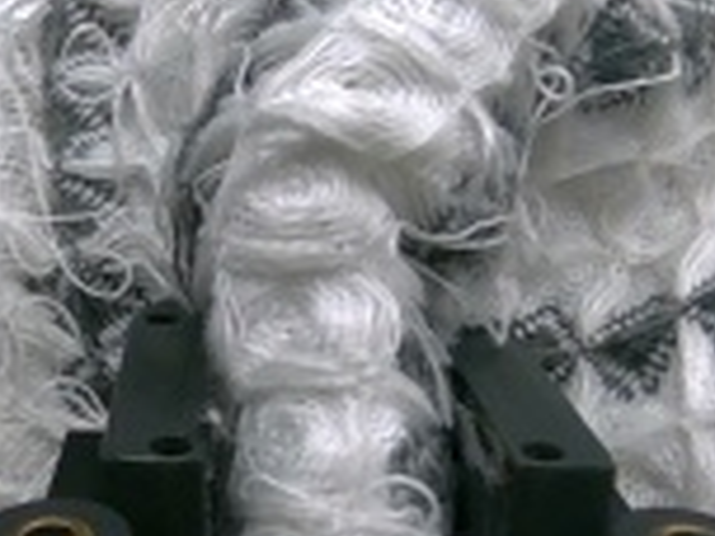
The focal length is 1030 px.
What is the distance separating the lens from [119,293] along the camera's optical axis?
0.346ft

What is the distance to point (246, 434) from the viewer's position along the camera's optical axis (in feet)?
0.283

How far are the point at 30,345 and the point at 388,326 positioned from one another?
4.0 centimetres

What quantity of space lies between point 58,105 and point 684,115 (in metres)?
0.068

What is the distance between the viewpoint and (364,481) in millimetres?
84

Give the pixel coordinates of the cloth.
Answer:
[552, 162]

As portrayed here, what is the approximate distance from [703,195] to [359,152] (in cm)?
4.4

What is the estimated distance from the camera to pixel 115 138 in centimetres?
10.7

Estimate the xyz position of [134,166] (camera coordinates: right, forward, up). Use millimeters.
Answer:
(-24, 106, 11)

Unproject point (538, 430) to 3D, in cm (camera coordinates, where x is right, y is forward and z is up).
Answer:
(1.4, 8.2, -1.3)

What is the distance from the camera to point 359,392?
0.088 metres

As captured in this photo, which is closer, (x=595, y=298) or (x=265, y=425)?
(x=265, y=425)

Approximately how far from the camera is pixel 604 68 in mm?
114

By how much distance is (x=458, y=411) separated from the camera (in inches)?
3.53

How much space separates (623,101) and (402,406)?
0.153 ft

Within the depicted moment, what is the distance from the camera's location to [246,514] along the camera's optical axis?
0.083 metres
